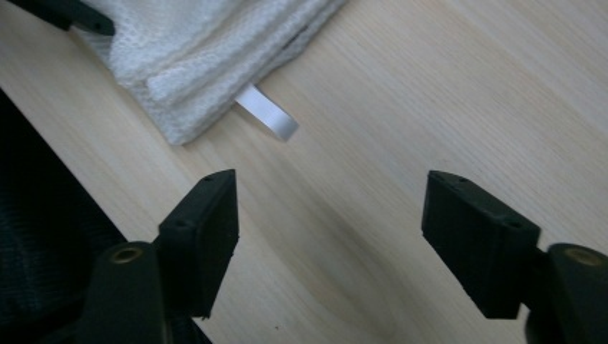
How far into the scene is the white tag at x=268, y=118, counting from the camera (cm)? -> ~15 cm
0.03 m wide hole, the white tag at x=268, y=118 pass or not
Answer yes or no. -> yes
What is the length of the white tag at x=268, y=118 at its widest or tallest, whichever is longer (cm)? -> ~3 cm
